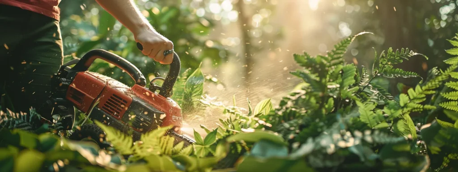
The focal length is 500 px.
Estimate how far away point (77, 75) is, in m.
1.530
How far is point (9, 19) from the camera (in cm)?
130.1
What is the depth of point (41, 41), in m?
1.365
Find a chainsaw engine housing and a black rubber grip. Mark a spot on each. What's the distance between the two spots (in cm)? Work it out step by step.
Chainsaw engine housing: pixel (119, 96), depth ~ 139.0 cm
Black rubber grip: pixel (110, 60), depth ~ 151.0 cm
Offset across the image ~ 11.8 cm
Depth offset = 151.0 - 139.0 = 12.0 cm
Distance = sqrt(offset across the image**2 + depth offset**2) = sqrt(11.8**2 + 12.0**2) = 16.8 cm
